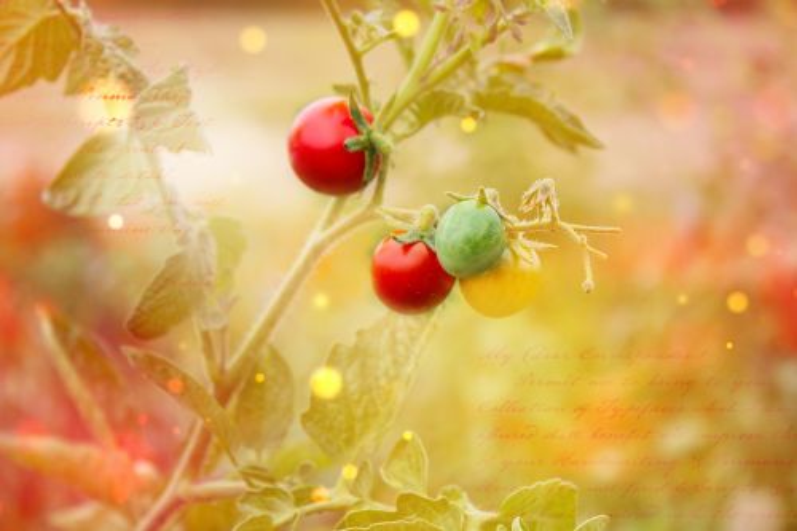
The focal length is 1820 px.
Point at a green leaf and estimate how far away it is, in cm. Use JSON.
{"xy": [367, 385], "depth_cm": 57.0}
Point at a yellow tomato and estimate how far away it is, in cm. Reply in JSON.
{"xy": [502, 287], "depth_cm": 49.4}
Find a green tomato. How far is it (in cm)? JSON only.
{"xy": [469, 238], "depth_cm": 47.8}
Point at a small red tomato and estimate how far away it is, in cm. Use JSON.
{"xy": [327, 147], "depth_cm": 53.6}
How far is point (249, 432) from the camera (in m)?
0.592
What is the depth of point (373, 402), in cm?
57.0
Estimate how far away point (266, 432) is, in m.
0.594
